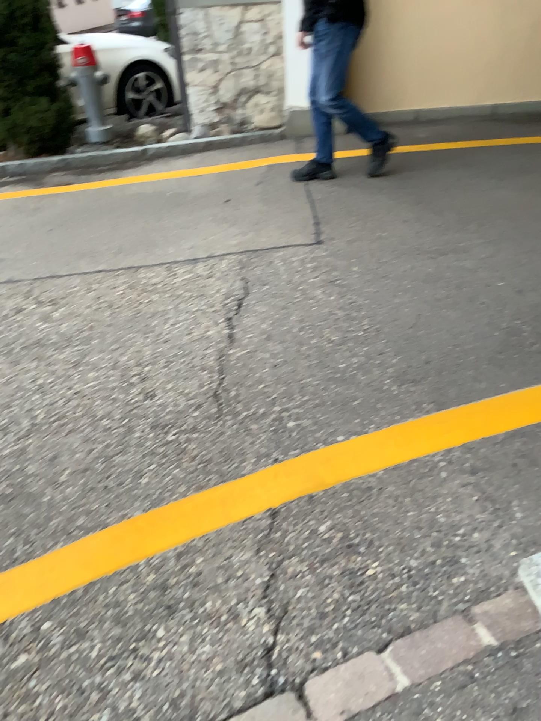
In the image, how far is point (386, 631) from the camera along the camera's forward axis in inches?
52.9

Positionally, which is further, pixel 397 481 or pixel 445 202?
pixel 445 202

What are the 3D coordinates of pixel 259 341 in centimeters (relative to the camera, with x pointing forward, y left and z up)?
(240, 4, 5)

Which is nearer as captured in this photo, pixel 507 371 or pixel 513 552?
pixel 513 552

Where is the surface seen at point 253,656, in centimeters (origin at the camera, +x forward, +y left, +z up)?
(133, 4, -68)

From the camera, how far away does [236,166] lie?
180 inches

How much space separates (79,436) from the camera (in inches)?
80.6

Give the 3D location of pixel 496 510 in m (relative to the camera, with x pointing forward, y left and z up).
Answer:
(1.59, -0.61, -0.42)

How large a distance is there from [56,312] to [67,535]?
1436 mm

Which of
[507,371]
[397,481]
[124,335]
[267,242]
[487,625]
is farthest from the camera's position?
[267,242]

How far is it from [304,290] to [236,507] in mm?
1273

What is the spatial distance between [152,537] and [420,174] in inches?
125

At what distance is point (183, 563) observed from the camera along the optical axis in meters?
1.56

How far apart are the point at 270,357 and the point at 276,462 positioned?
56cm

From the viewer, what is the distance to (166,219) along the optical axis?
12.4 ft

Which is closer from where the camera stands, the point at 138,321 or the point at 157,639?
the point at 157,639

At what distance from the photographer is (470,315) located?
241 cm

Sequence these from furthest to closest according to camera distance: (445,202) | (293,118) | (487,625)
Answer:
(293,118) → (445,202) → (487,625)

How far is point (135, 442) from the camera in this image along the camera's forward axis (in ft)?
6.54

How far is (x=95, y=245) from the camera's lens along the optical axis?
355cm

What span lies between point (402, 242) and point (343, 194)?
820 millimetres

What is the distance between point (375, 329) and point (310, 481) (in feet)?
2.78

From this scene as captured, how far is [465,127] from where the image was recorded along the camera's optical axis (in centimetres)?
489
